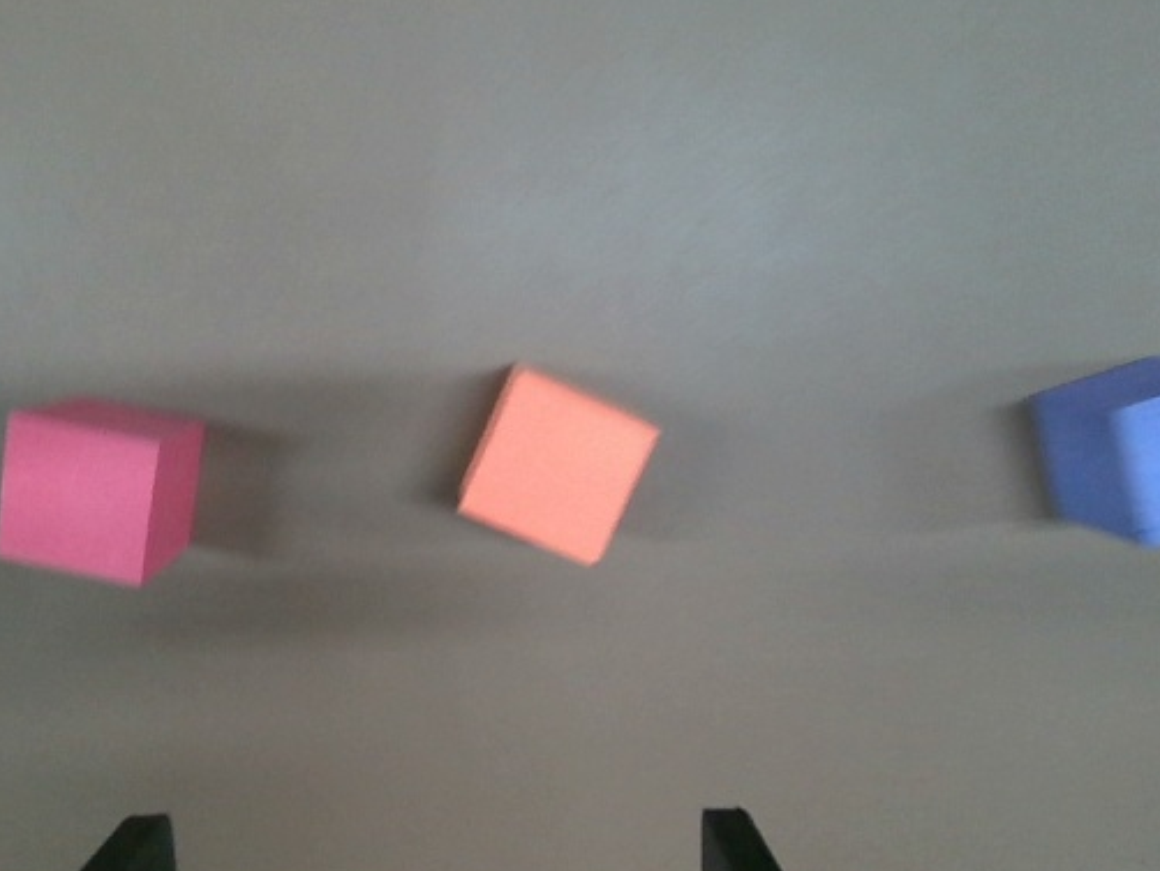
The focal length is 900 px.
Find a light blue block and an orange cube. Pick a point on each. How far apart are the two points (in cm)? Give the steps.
Light blue block: pixel (1138, 435), depth ≈ 34.9 cm
Orange cube: pixel (558, 460), depth ≈ 34.6 cm
Difference across the image ≈ 22.9 cm
Depth difference = 34.9 - 34.6 = 0.3 cm
Straight-line distance = √(difference across the image² + depth difference²) = √(22.9² + 0.3²) = 22.9 cm
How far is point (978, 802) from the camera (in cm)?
45.2
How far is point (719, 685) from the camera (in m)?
0.435
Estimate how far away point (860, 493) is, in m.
0.413
